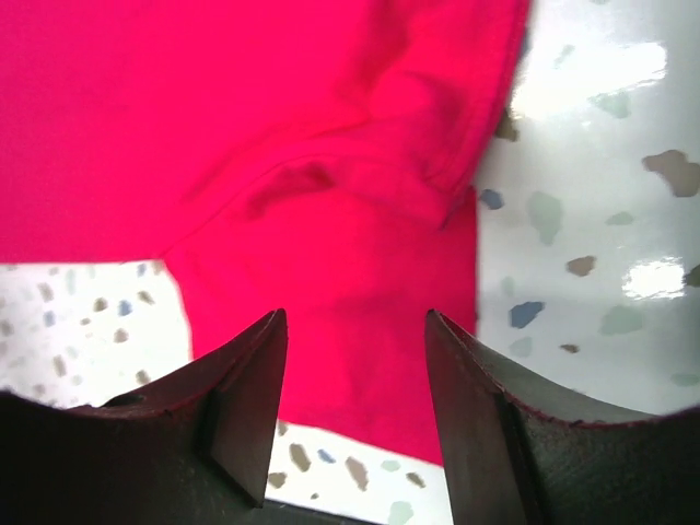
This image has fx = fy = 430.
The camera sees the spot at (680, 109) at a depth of 13.8 centimetres.
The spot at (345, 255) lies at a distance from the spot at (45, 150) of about 26.7 centimetres.
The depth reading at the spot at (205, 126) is 23.5 centimetres.
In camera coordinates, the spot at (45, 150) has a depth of 32.0 centimetres.
